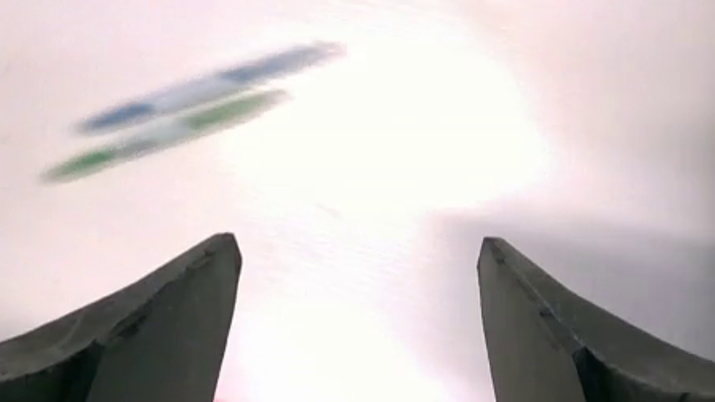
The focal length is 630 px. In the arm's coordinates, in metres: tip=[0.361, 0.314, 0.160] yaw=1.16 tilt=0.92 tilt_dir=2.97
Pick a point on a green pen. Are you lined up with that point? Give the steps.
Green pen: at (179, 130)
Where the gripper would land if lowered vertically: (464, 215)
Offset right in the picture: about -0.147 m
Offset up in the picture: about 0.042 m
Picture right, in the arm's axes = (cos(yaw), sin(yaw)) = (cos(1.16), sin(1.16)) = (0.399, 0.917)
Picture up, in the arm's axes = (-sin(yaw), cos(yaw)) = (-0.917, 0.399)
Move = offset right * picture right + offset up * picture up = -0.147 * (0.399, 0.917) + 0.042 * (-0.917, 0.399) = (-0.097, -0.118) m
Target = tip + move = (0.361, 0.314) + (-0.097, -0.118) = (0.264, 0.196) m
Length of the move = sqrt((-0.097)^2 + (-0.118)^2) = 0.153 m
Lined up (within 0.02 m)? 0.153 >= 0.02, so no
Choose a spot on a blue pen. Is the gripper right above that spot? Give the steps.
Blue pen: at (203, 90)
Where the gripper would land if lowered vertically: (464, 215)
Offset right in the picture: about -0.133 m
Offset up in the picture: about 0.062 m
Picture right, in the arm's axes = (cos(yaw), sin(yaw)) = (cos(1.16), sin(1.16)) = (0.399, 0.917)
Picture up, in the arm's axes = (-sin(yaw), cos(yaw)) = (-0.917, 0.399)
Move = offset right * picture right + offset up * picture up = -0.133 * (0.399, 0.917) + 0.062 * (-0.917, 0.399) = (-0.110, -0.097) m
Target = tip + move = (0.361, 0.314) + (-0.110, -0.097) = (0.251, 0.217) m
Length of the move = sqrt((-0.110)^2 + (-0.097)^2) = 0.147 m
Lined up (within 0.02 m)? 0.147 >= 0.02, so no
